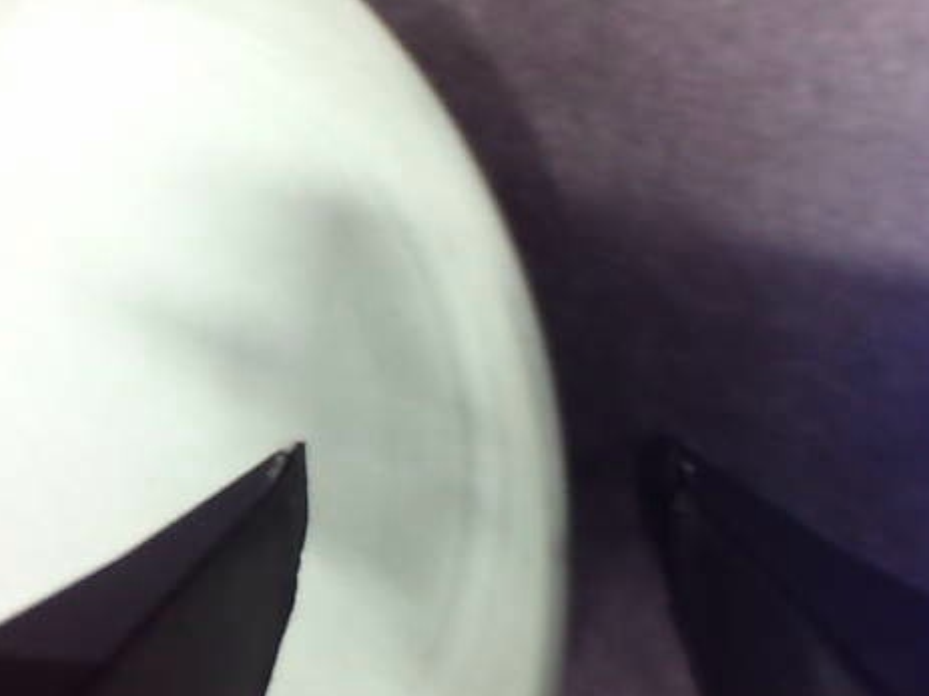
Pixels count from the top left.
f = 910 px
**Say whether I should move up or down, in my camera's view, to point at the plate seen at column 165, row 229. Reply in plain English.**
To line up on the plate seen at column 165, row 229, the camera view shows the gripper should go up.

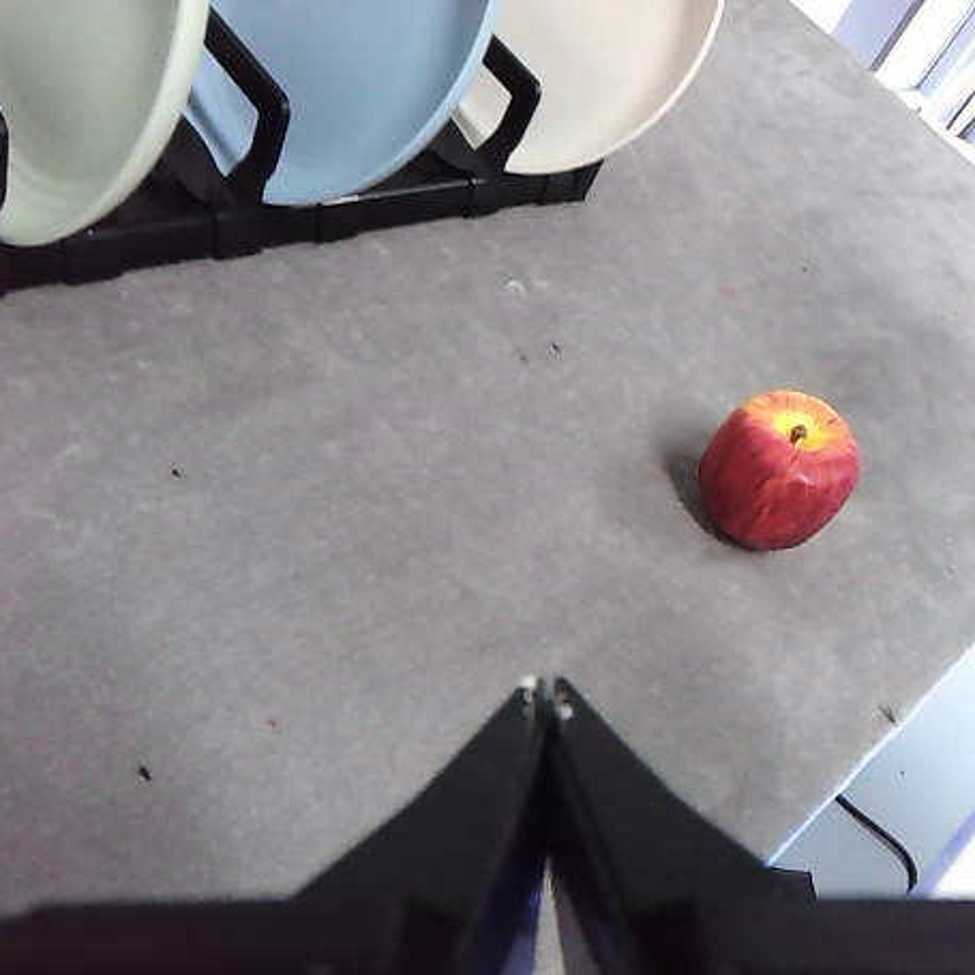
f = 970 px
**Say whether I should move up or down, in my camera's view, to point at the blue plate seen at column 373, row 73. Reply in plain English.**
To line up on the blue plate seen at column 373, row 73, the camera view shows the gripper should go up.

